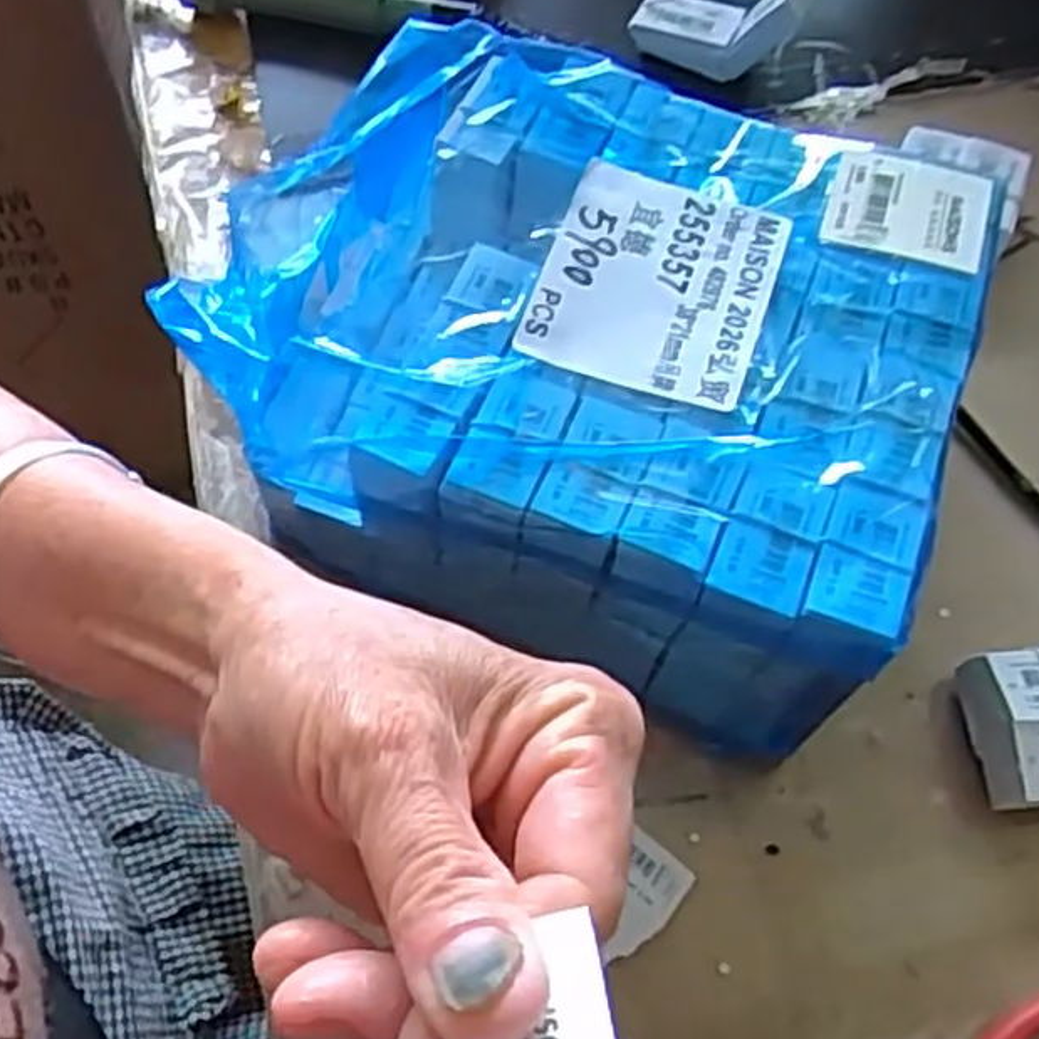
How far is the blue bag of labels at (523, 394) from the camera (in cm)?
32.2
